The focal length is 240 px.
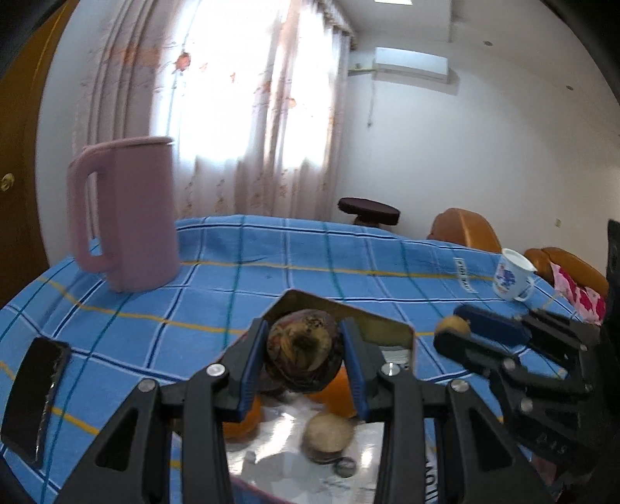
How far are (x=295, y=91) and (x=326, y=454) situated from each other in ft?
6.254

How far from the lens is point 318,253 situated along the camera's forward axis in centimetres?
41.9

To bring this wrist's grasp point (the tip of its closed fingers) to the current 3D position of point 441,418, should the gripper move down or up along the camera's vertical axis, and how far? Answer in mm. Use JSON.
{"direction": "down", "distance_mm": 19}

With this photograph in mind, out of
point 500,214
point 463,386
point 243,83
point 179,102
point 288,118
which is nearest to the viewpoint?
point 463,386

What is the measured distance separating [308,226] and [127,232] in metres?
0.313

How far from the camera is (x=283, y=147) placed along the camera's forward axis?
1.524 meters

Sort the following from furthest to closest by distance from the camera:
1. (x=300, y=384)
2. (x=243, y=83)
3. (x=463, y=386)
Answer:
1. (x=243, y=83)
2. (x=300, y=384)
3. (x=463, y=386)

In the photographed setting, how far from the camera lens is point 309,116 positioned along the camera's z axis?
1.729 meters

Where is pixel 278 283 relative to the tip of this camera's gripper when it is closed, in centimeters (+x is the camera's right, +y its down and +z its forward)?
(-3.8, -0.7, 22.6)

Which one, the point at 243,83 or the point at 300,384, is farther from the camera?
the point at 243,83

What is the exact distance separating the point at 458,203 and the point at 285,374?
268.0cm

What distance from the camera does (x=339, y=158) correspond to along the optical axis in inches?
96.71

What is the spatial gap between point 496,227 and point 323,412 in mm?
2812

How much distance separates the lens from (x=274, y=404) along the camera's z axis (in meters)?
0.175

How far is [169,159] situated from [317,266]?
11.55 inches

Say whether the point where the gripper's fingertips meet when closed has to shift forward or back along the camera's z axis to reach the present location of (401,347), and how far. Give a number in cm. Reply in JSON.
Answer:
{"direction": "forward", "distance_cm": 10.3}

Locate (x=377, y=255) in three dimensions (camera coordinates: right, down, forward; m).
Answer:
(0.140, -0.018, 0.432)

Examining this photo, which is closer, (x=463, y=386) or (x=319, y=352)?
(x=463, y=386)

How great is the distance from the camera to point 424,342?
266 mm

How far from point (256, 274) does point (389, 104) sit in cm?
260.0

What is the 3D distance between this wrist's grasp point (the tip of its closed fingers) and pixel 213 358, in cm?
13.0

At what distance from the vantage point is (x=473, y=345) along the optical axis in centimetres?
9.7

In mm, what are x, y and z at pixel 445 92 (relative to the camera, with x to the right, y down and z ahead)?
(1509, -1834, 1674)

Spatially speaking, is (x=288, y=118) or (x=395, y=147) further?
(x=395, y=147)

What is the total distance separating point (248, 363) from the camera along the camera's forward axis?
3.28 inches

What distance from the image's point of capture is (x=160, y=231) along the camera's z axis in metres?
0.289

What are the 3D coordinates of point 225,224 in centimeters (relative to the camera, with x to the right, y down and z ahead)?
(-14.3, -7.6, 41.7)
